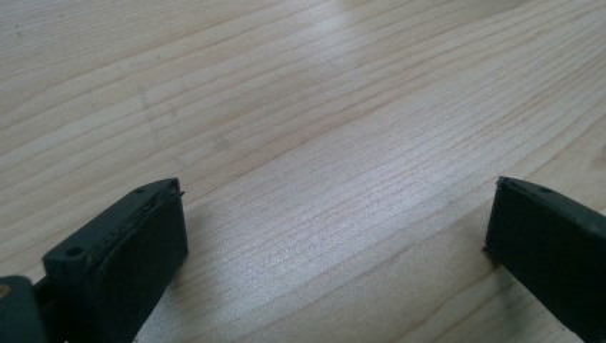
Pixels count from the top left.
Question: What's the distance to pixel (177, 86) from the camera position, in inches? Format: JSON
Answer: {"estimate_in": 5.0}

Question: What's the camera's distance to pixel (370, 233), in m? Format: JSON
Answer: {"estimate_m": 0.098}

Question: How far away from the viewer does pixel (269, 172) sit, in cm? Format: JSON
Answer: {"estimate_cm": 10.8}

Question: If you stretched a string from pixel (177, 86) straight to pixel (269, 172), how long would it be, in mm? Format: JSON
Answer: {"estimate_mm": 55}

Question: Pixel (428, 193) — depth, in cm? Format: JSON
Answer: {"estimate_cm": 10.4}

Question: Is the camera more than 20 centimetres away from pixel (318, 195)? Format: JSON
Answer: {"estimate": false}

